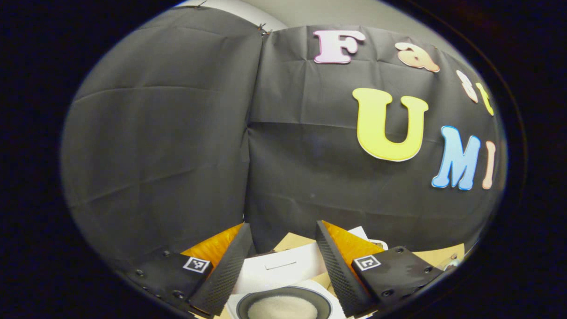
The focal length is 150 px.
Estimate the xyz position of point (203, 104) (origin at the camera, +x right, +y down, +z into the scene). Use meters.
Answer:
(-0.340, -0.269, 0.533)

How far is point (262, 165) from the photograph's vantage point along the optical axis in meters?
0.764

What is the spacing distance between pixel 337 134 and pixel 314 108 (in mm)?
167

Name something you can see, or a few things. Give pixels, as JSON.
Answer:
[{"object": "open rice cooker", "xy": [284, 308]}]

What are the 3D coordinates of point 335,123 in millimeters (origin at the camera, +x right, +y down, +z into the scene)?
(222, -175, 589)

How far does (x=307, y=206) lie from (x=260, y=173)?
309 millimetres

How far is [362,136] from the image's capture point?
21.48 inches

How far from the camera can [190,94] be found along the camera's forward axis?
1.553 ft

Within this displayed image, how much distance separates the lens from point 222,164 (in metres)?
0.658

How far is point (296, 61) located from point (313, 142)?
1.633ft

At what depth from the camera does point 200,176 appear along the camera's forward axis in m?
0.580

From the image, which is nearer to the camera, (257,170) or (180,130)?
(180,130)

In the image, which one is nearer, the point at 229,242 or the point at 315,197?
the point at 229,242

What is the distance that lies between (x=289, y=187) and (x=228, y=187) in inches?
12.03

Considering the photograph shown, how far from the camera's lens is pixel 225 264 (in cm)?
6.8

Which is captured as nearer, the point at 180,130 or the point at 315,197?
the point at 180,130

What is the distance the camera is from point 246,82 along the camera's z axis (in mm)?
664

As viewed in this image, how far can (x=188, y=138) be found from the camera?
51.6cm
